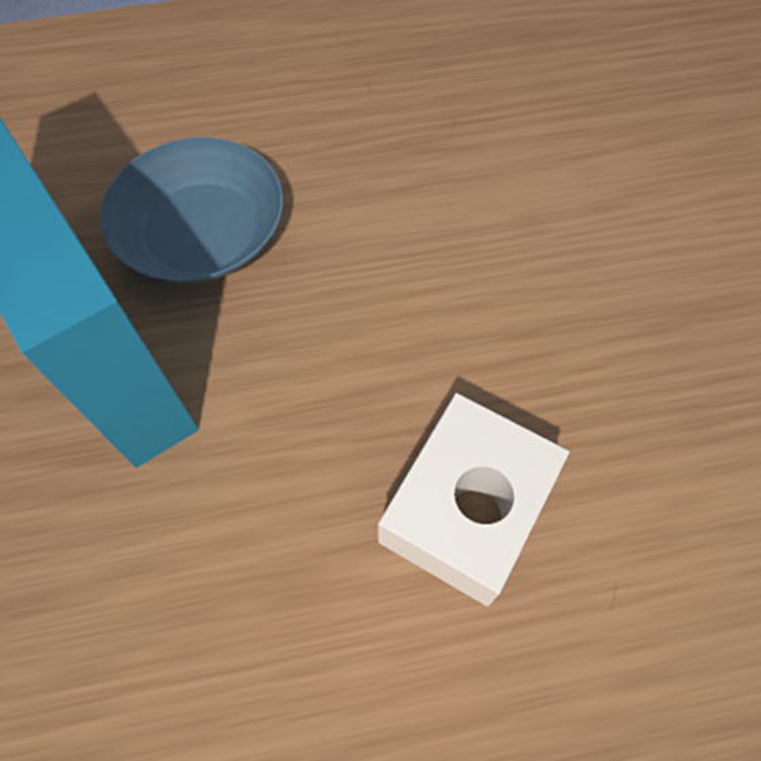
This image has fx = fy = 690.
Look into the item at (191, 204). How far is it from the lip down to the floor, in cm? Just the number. 2
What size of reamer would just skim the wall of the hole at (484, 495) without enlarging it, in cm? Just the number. 3
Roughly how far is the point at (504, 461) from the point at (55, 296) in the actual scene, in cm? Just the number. 19
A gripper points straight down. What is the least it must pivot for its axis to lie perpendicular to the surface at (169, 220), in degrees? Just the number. 0
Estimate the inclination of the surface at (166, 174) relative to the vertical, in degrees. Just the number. 49
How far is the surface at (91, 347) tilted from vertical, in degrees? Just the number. 0
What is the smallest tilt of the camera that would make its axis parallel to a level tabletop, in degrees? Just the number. 64
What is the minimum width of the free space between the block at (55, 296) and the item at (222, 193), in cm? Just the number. 1
